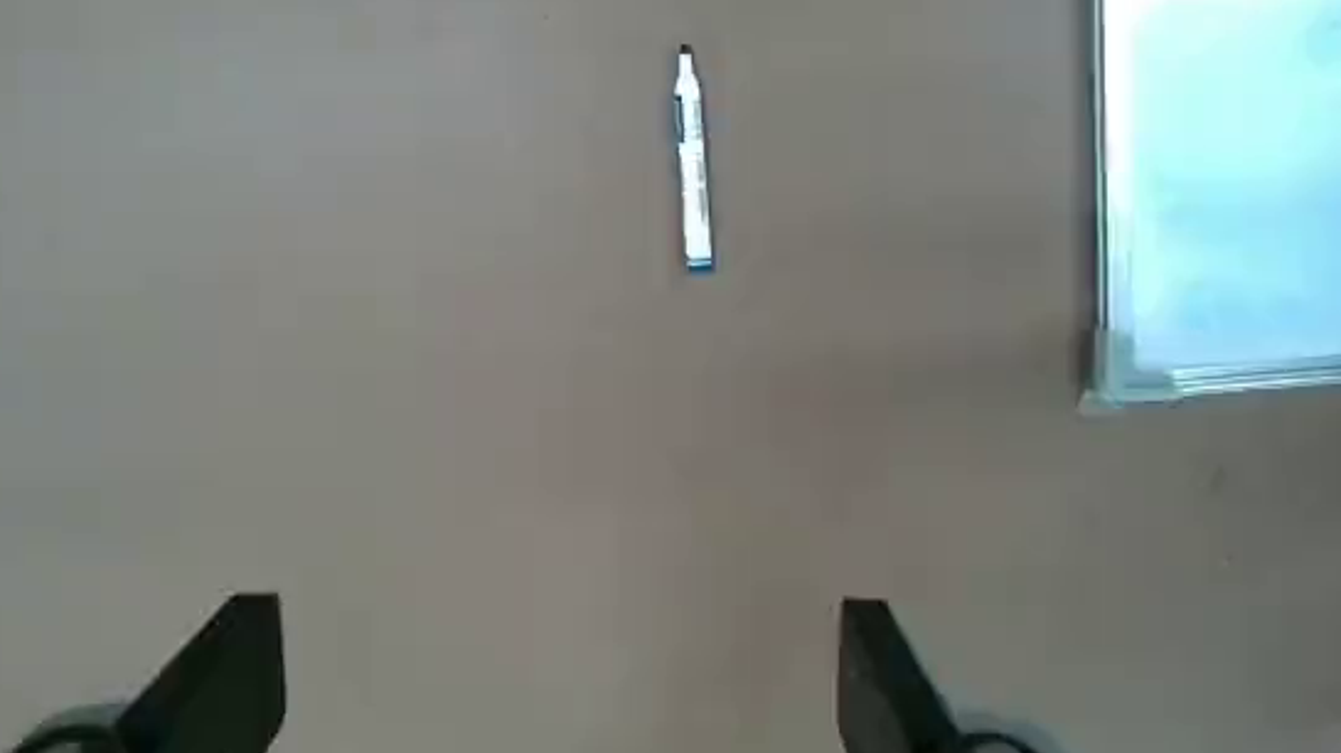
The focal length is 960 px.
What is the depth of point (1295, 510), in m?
0.59
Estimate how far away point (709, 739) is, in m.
0.64
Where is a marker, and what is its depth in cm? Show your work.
Pixel: (687, 92)
Opposite edges: (684, 45), (700, 271)
Size in the image = sqrt((700 - 684)^2 + (271 - 45)^2) = 227 px
Real size: about 13.6 cm
Distance = focal length * real size / size in the image = 960 * 13.6 / 227 = 57.5 cm
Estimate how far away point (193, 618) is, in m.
0.65
